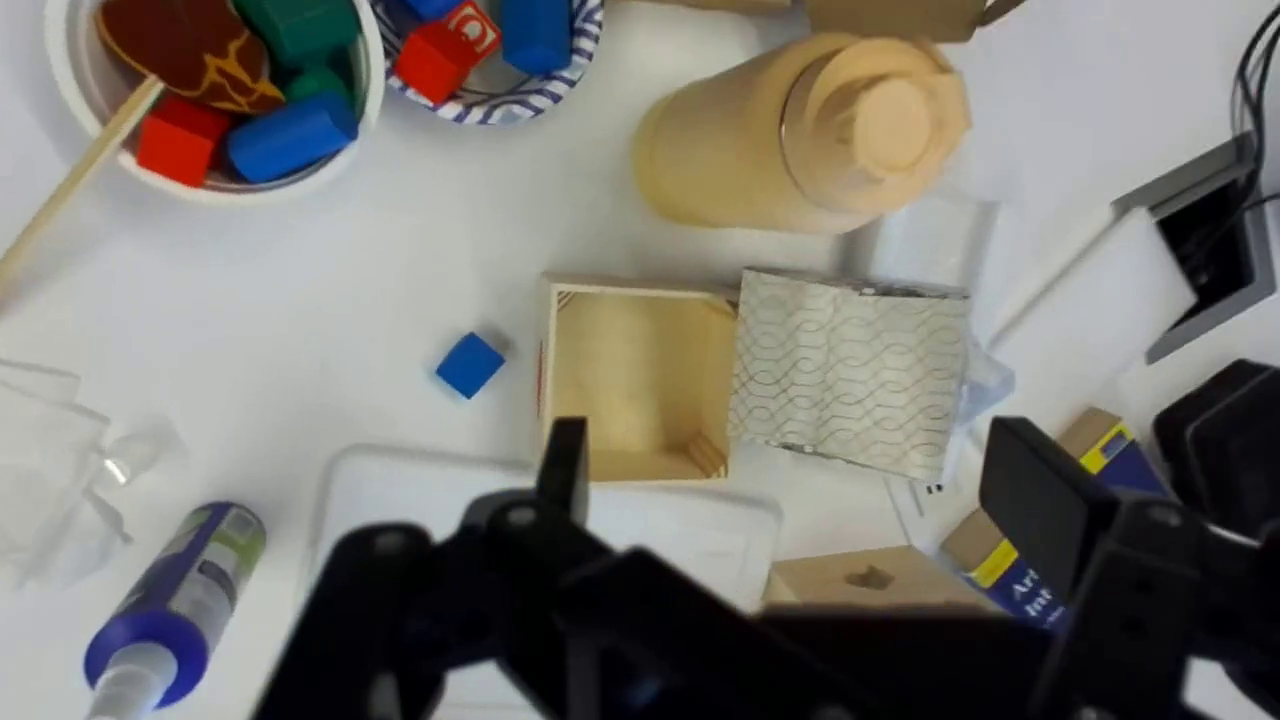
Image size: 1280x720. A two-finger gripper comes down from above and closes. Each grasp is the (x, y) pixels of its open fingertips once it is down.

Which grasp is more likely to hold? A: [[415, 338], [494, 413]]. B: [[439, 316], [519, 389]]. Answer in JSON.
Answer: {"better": "A", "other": "blocked"}

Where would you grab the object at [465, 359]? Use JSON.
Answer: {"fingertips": [[452, 399], [484, 324]]}

